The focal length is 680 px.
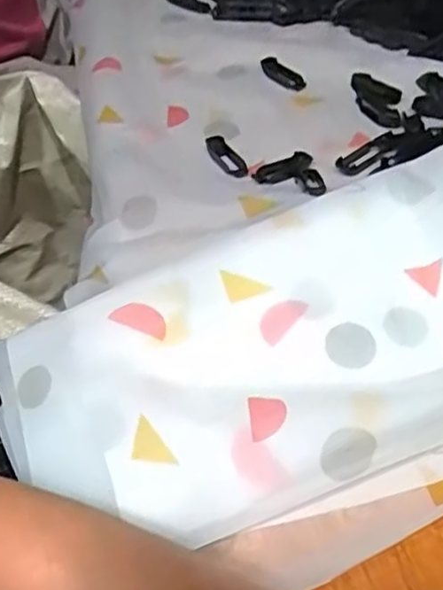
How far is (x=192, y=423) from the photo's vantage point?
0.384 metres

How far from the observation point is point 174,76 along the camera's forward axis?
689 mm

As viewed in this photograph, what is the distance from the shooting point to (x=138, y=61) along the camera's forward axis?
2.300 ft

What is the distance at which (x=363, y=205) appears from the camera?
0.469 m

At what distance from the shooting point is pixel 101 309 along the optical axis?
1.468 feet

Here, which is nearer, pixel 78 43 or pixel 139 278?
pixel 139 278

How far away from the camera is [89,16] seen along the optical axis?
2.536 ft

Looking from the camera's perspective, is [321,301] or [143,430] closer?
[143,430]

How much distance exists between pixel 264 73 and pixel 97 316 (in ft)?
1.184

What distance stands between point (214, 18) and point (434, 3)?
0.758 ft

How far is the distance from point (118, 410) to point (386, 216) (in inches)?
8.64

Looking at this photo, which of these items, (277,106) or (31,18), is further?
(31,18)

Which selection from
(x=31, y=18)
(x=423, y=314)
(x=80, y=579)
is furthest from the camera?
(x=31, y=18)

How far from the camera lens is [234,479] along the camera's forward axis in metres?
0.362

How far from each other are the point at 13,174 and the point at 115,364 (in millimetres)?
498

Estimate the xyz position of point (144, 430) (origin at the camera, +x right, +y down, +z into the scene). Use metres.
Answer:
(-0.044, 0.077, 0.383)

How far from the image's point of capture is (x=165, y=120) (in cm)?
64.0

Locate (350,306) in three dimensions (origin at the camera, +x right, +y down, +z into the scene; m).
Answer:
(0.082, 0.008, 0.445)

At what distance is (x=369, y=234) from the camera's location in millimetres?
459

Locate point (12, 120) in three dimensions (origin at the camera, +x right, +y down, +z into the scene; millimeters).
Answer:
(-244, -204, 785)

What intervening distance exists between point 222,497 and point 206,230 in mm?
218

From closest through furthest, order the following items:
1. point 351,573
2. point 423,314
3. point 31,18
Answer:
point 351,573, point 423,314, point 31,18
